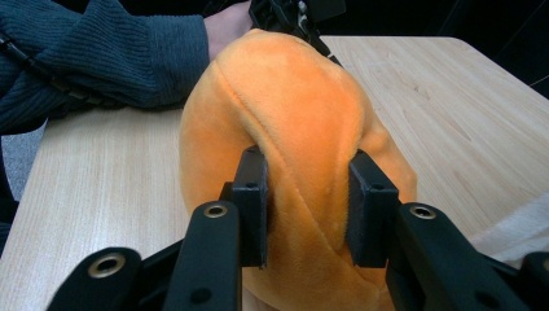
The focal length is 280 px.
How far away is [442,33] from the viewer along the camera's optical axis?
47.53 inches

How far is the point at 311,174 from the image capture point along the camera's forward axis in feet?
0.296

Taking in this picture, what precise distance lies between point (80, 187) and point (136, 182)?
3.7 centimetres

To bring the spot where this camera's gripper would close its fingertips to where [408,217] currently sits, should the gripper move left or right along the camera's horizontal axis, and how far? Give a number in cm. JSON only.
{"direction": "right", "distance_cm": 2.4}

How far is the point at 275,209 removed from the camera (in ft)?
0.295

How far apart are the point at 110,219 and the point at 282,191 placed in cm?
15.4

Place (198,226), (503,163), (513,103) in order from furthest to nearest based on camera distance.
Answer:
(513,103), (503,163), (198,226)

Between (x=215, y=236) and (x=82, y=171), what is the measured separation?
7.79 inches

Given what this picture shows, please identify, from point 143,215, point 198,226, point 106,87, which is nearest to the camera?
point 198,226

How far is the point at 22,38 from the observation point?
0.193 metres

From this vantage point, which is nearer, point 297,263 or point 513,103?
point 297,263

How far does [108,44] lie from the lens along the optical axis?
0.208 m

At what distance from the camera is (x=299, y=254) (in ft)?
0.295

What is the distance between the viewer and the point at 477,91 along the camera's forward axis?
1.244 ft

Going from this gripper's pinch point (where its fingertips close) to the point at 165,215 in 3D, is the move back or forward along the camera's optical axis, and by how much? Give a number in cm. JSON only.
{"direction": "forward", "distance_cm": 8.3}

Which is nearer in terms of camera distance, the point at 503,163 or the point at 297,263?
the point at 297,263

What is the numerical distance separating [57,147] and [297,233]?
0.739ft

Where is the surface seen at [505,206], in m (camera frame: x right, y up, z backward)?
(0.204, -0.046, -0.246)

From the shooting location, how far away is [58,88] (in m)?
0.211

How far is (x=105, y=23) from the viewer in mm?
210

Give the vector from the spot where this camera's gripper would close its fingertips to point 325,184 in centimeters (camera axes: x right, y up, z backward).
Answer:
(0.8, -0.3, 2.2)

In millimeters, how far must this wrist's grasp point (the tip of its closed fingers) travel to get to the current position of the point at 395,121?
235

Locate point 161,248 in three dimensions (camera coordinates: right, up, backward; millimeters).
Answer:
(-72, -60, -180)

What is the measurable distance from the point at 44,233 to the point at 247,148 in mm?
163

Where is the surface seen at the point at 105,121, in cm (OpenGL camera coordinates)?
(-14.9, 3.0, -24.8)

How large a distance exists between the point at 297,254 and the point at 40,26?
24.2 centimetres
